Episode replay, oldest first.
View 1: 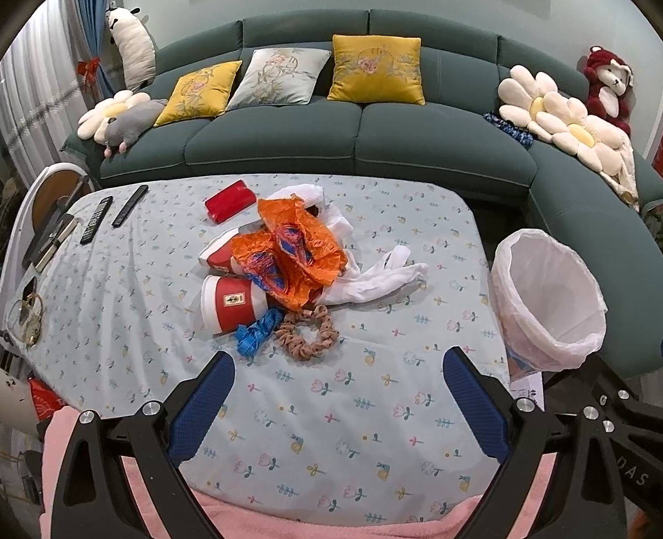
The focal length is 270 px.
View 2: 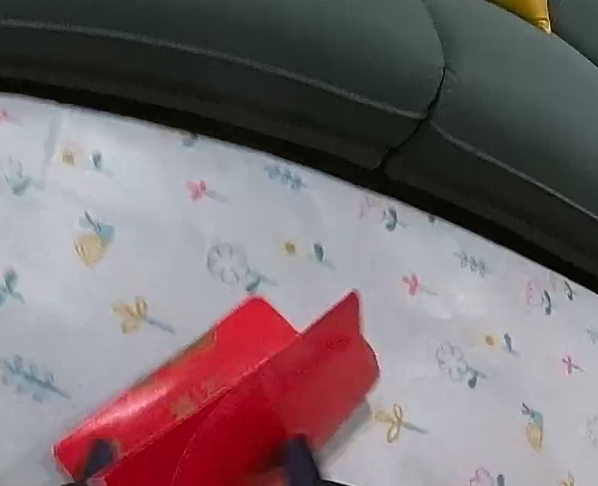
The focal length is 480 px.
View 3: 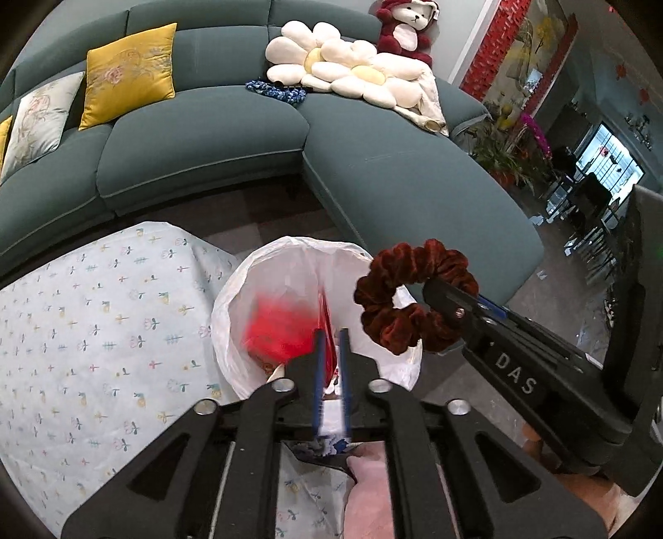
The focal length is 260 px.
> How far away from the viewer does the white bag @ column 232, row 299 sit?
about 0.264 meters
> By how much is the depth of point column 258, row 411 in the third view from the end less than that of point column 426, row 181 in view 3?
0.389 meters
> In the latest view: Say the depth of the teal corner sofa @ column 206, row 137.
about 0.594 meters
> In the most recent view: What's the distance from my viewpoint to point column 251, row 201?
about 1.007 meters
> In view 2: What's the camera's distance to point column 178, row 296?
about 0.157 meters
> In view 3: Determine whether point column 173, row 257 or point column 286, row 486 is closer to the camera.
point column 286, row 486
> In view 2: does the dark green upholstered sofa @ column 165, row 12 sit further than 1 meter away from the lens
nope
